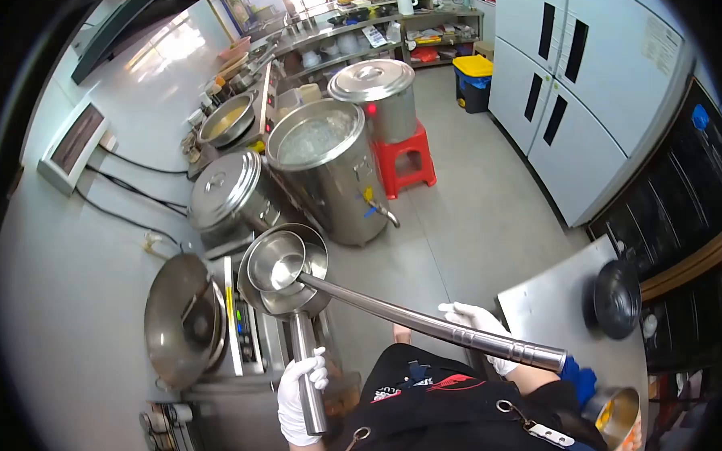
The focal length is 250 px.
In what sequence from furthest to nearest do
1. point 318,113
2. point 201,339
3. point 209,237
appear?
point 318,113, point 209,237, point 201,339

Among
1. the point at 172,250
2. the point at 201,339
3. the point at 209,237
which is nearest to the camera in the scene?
the point at 201,339

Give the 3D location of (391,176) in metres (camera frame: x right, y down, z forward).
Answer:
(0.197, -0.323, 1.596)

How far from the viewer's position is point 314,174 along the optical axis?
1083mm

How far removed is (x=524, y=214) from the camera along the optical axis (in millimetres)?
1381

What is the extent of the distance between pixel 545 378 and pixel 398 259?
3.955ft

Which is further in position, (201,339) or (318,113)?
(318,113)

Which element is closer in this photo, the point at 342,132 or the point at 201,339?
the point at 201,339

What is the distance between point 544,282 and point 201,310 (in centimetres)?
111.0

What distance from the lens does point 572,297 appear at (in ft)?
1.606

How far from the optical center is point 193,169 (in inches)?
46.07

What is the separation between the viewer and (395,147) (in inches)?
55.03

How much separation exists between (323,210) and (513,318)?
3.262 ft

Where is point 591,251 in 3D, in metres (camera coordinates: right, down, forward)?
(0.743, 0.067, 0.535)

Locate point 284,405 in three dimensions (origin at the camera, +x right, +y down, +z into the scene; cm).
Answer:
(-12.2, 27.8, 29.8)

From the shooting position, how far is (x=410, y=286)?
140.3 cm

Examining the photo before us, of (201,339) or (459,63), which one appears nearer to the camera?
(201,339)

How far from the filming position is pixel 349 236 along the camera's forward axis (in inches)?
57.36

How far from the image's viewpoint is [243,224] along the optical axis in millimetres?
980

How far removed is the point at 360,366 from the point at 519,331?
0.950 m

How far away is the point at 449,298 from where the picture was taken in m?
1.309

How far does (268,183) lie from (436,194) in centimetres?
110.5

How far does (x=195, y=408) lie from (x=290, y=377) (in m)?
0.719
